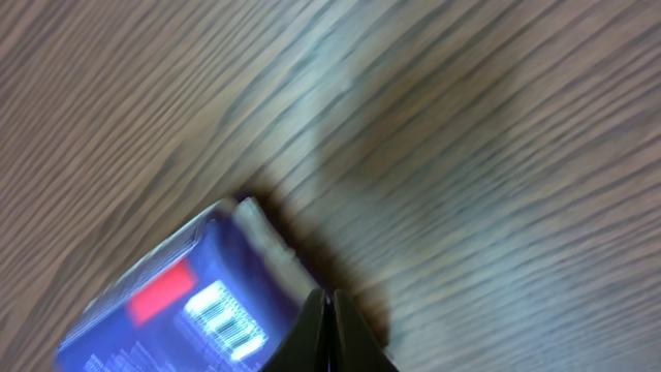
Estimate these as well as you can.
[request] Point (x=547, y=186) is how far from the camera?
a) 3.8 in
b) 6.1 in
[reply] b
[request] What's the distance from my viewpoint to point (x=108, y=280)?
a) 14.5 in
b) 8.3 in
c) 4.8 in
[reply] b
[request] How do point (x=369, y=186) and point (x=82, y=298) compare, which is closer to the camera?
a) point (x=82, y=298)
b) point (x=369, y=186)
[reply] b
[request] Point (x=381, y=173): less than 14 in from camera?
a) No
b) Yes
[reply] b
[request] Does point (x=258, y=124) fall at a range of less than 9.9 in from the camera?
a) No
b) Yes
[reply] b
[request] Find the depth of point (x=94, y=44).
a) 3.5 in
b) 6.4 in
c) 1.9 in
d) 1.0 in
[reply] b
